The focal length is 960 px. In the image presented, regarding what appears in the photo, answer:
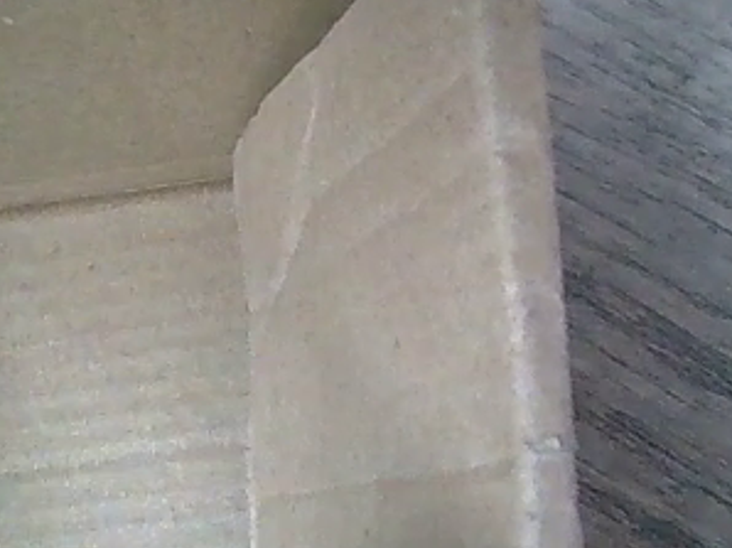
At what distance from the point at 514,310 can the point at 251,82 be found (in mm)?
54

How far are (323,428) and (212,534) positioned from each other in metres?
0.036

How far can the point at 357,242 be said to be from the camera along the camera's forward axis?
98mm

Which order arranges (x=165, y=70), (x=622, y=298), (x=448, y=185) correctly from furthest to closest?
(x=622, y=298)
(x=165, y=70)
(x=448, y=185)

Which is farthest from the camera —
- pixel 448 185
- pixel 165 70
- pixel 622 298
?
pixel 622 298

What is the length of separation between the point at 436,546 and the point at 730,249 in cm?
7.0

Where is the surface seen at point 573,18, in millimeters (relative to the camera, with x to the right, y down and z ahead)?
(31, -38, 142)

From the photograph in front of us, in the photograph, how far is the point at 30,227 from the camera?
0.488 feet

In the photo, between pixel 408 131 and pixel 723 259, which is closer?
pixel 408 131

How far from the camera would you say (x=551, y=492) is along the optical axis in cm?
7.0

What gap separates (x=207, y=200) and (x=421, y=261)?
0.216 ft

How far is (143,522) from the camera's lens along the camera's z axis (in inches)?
5.39

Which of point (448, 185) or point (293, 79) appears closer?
point (448, 185)

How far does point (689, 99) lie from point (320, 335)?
0.217 ft

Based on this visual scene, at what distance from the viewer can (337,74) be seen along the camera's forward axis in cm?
10.2

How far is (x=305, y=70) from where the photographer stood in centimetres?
10.9

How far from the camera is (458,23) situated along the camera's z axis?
79 mm

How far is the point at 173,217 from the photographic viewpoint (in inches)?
5.69

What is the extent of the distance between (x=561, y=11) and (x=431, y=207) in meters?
0.072

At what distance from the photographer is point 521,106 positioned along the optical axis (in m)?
0.075

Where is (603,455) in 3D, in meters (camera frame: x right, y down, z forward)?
(0.032, 0.025, 0.127)

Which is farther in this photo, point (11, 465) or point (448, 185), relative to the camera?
point (11, 465)

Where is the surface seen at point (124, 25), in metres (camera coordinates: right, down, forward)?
(-0.024, -0.025, 0.100)
